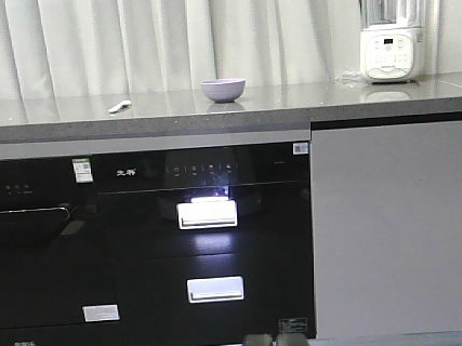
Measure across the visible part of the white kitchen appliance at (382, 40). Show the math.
Real size ≈ 18.8 cm
Edges: (360, 40), (422, 40)
Apparent size = 422 - 360 = 62 px
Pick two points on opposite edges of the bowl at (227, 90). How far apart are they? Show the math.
Real size ≈ 11.0 cm
Edges: (203, 90), (242, 90)
Apparent size = 242 - 203 = 39 px
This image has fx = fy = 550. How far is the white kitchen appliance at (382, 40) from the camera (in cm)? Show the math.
Depth = focal length × real size / apparent size = 550 × 18.8 / 62 = 166.8 cm
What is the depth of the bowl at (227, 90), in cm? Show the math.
Depth = focal length × real size / apparent size = 550 × 11.0 / 39 = 155.1 cm
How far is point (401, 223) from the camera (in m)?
1.540
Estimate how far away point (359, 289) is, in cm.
162.2
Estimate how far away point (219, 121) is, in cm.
140.1
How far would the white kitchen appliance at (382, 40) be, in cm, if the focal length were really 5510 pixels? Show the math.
Depth = focal length × real size / apparent size = 5510 × 18.8 / 62 = 1670.8 cm
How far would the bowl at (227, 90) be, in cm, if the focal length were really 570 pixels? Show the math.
Depth = focal length × real size / apparent size = 570 × 11.0 / 39 = 160.8 cm
